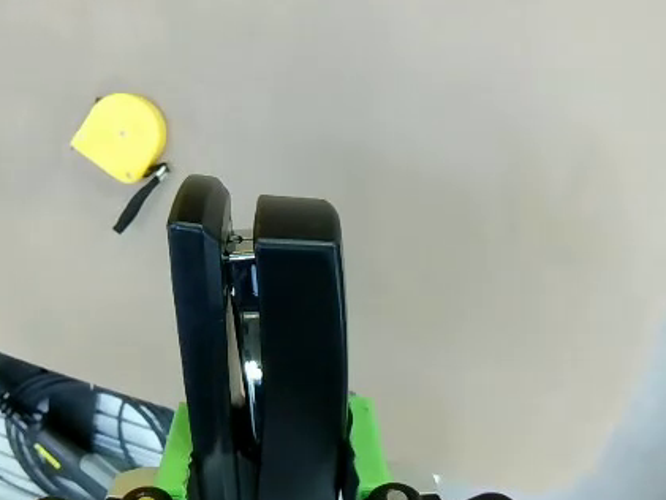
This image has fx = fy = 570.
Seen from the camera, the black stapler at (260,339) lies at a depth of 11 cm.
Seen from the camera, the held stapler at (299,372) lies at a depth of 11 cm.
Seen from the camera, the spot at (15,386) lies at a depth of 60 cm.
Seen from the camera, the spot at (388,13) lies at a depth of 38 cm.
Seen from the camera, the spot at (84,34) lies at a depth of 38 cm.
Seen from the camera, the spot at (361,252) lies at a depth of 42 cm.
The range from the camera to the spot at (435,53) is 38 cm.
